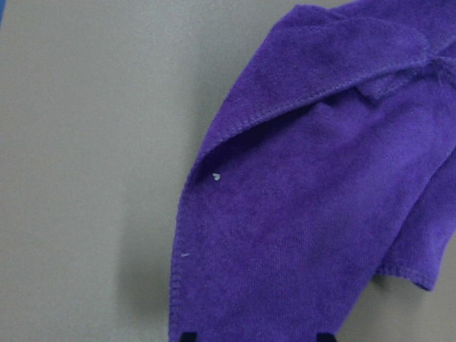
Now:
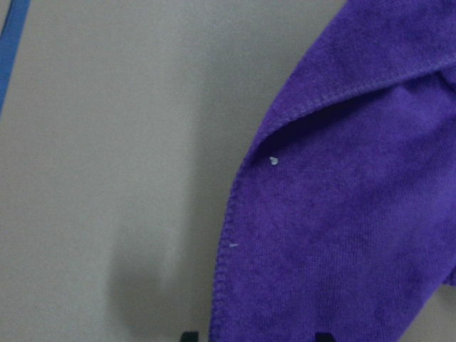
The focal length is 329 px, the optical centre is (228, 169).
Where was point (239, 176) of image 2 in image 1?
[185, 192]
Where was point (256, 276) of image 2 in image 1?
[208, 281]
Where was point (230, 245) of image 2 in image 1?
[182, 255]
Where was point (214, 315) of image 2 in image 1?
[171, 320]
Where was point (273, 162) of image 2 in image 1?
[216, 178]
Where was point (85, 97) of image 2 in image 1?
[44, 136]
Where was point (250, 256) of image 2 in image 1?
[201, 263]
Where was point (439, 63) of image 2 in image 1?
[352, 80]
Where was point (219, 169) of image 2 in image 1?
[169, 188]
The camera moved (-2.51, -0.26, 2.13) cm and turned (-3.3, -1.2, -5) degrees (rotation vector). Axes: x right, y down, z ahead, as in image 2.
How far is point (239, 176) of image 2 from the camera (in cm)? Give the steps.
Match in image 1: (185, 192)
Lens distortion: small
With the camera's turn undone = (185, 192) rotated by (3.3, 1.2, 5) degrees = (191, 169)
Shift in x = 191 - 239 = -48 px
Pixels from centre = 191 - 228 = -37 px
Depth = (focal length × move right - pixels from centre × move ahead) / shift = (329 × (-2.51) - (-37) × 2.13) / (-48) = (-825.79 - (-78.81)) / (-48) = -746.98 / (-48) = 15.6 cm
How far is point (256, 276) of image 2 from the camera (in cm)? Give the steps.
Match in image 1: (208, 281)
Lens distortion: small
With the camera's turn undone = (208, 281) rotated by (3.3, 1.2, 5) degrees = (207, 258)
Shift in x = 207 - 256 = -49 px
Pixels from centre = 207 - 228 = -21 px
Depth = (focal length × move right - pixels from centre × move ahead) / shift = (329 × (-2.51) - (-21) × 2.13) / (-49) = (-825.79 - (-44.73)) / (-49) = -781.06 / (-49) = 15.9 cm
